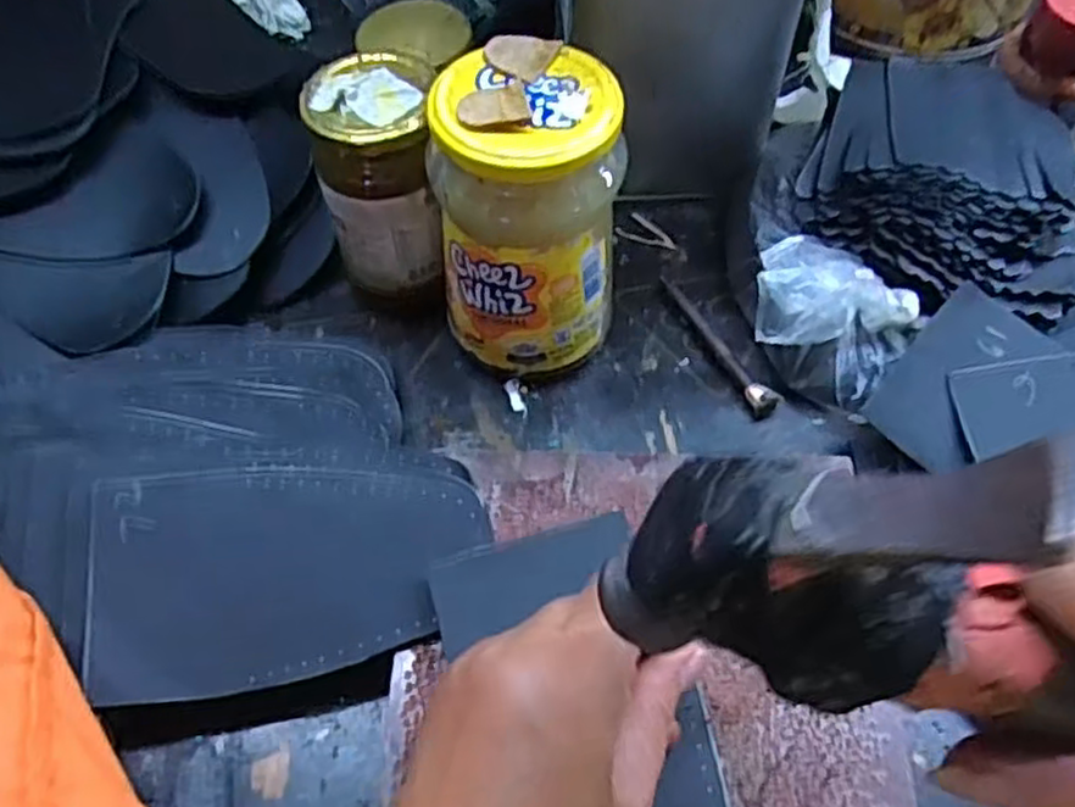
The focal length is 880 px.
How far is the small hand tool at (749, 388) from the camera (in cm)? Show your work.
Opposite edges: (659, 281), (777, 407)
Real size parallel to the image plane ≈ 8.3 cm
Size in pixels = √((777 - 659)² + (407 - 281)²) = 173 px
Depth = focal length · real size / size in pixels = 880 · 8.3 / 173 = 42.2 cm
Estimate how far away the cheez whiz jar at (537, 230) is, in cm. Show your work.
Opposite edges: (564, 45), (562, 370)
Real size parallel to the image plane ≈ 14.0 cm
Size in pixels = √((564 - 562)² + (370 - 45)²) = 325 px
Depth = focal length · real size / size in pixels = 880 · 14.0 / 325 = 37.9 cm
